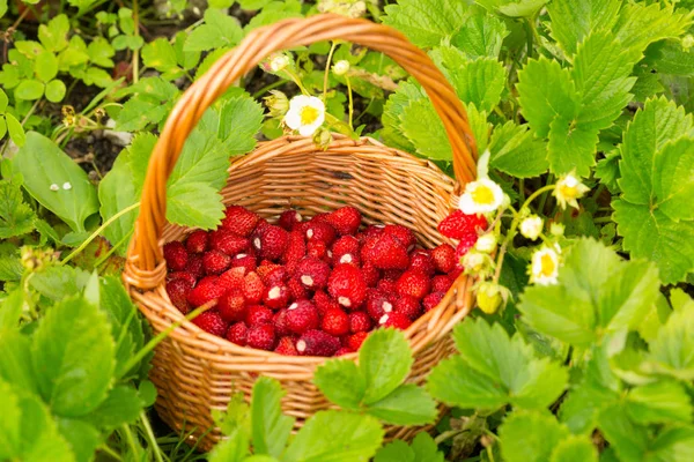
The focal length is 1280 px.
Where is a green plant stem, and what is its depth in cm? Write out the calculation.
Pixel: (100, 231)
Opposite edges: (60, 263), (139, 202)
Size in pixels = sqrt((139 - 60)^2 + (263 - 202)^2) = 100 px
Actual size ≈ 4.8 cm
Distance from the camera = focal length * actual size / size in pixels = 1280 * 4.8 / 100 = 61.4 cm
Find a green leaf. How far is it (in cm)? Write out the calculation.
Pixel: (591, 296)
Opposite edges: (524, 318), (656, 275)
Size in pixels = sqrt((656 - 524)^2 + (318 - 275)^2) = 139 px
Actual size ≈ 5.5 cm
Distance from the camera = focal length * actual size / size in pixels = 1280 * 5.5 / 139 = 50.6 cm
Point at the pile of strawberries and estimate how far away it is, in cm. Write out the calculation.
Pixel: (305, 280)
Opposite edges: (169, 280), (453, 280)
Size in pixels = 453 - 169 = 284 px
Actual size ≈ 13.8 cm
Distance from the camera = focal length * actual size / size in pixels = 1280 * 13.8 / 284 = 62.2 cm
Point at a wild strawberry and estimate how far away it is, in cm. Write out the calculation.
Pixel: (462, 225)
Opposite edges: (438, 228), (486, 222)
Size in pixels = sqrt((486 - 438)^2 + (228 - 222)^2) = 48 px
Actual size ≈ 2.1 cm
Distance from the camera = focal length * actual size / size in pixels = 1280 * 2.1 / 48 = 56.0 cm
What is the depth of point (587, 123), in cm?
60.5
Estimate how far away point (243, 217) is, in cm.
64.8
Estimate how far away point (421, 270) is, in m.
0.62
